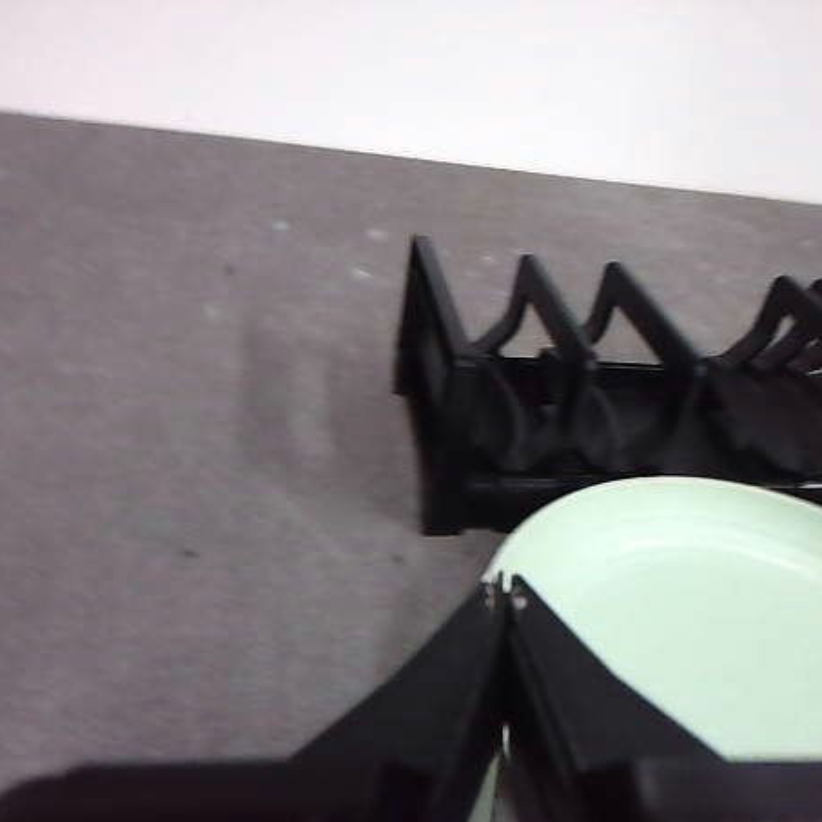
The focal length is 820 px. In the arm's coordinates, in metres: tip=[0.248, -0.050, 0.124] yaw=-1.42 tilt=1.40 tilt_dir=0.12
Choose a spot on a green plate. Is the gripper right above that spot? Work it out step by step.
Green plate: at (777, 625)
Going straight down, the gripper lands: below the picture
Error right in the picture ≈ 0.127 m
Error up in the picture ≈ 0.133 m
Picture right, in the arm's axes = (cos(yaw), sin(yaw)) = (cos(-1.42), sin(-1.42)) = (0.150, -0.989)
Picture up, in the arm's axes = (-sin(yaw), cos(yaw)) = (0.989, 0.150)
Move = error right × picture right + error up × picture up = 0.127 × (0.150, -0.989) + 0.133 × (0.989, 0.150) = (0.151, -0.106) m
Goal = tip + move = (0.248, -0.050) + (0.151, -0.106) = (0.399, -0.156) m
Length of the move = √(0.151² + (-0.106)²) = 0.184 m
Lined up (within 0.02 m)? 0.184 ≥ 0.02, so no
